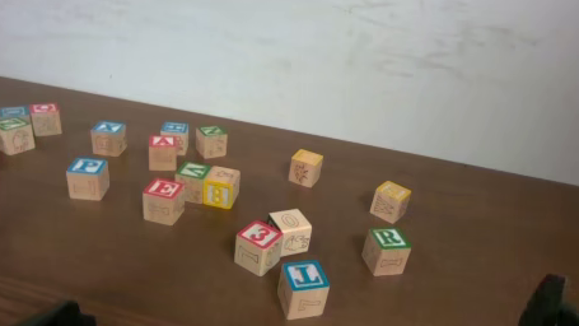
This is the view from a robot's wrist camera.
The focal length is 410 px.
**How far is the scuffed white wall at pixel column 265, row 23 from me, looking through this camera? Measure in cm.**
56.8 centimeters

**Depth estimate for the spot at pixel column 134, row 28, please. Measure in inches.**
23.6 inches

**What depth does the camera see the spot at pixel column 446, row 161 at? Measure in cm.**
61.7 centimeters

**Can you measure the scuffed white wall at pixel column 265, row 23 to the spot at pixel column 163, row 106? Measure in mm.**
208 millimeters

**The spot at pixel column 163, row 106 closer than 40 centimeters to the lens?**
no

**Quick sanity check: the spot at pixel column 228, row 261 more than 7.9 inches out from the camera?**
yes

